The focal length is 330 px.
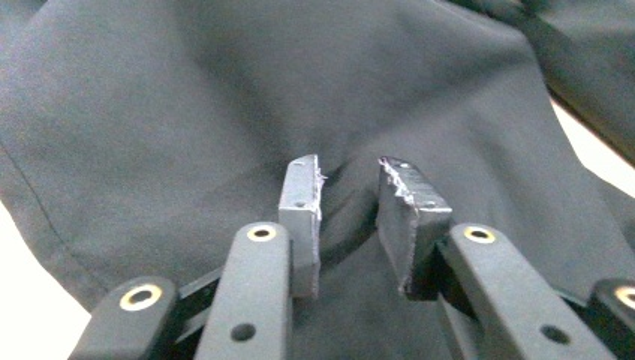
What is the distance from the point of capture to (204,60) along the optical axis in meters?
0.13

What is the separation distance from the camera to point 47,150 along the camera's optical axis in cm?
12.0

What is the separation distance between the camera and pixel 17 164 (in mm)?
103

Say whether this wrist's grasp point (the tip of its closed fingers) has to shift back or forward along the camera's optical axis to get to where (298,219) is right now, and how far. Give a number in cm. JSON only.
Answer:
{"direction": "back", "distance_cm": 3.1}

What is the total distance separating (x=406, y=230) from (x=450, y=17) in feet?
0.45

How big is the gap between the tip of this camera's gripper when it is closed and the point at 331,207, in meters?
0.02

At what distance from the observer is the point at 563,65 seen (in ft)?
0.62

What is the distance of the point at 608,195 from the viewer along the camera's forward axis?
175 mm

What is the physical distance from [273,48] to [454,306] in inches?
4.86

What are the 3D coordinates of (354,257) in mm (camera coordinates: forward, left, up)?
(129, -14, -31)

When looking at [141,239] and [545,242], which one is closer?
[141,239]

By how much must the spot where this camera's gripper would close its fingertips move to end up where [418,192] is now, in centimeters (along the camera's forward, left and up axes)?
(-2.6, -1.7, -0.1)

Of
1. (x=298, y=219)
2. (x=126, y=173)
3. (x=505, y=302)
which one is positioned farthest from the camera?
(x=126, y=173)

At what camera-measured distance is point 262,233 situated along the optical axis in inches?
3.04

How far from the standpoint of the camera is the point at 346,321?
5.03 inches

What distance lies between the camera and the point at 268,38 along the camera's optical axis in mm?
143

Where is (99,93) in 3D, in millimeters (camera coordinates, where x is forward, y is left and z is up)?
(125, 85, 34)

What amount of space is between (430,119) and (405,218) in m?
0.10

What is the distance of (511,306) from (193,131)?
0.12 metres

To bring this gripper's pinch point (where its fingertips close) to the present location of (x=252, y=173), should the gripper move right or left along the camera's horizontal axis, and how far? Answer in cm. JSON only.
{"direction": "left", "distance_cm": 3.6}

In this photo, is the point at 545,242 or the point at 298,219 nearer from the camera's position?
the point at 298,219

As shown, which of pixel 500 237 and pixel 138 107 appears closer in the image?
pixel 500 237

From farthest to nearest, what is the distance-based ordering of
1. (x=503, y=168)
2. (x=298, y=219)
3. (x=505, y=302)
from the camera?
(x=503, y=168) → (x=298, y=219) → (x=505, y=302)

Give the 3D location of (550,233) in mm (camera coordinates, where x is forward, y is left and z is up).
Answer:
(157, -113, -26)

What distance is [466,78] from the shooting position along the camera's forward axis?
17.2 cm

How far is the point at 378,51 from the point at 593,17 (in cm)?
13.4

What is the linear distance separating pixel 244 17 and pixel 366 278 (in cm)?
12.1
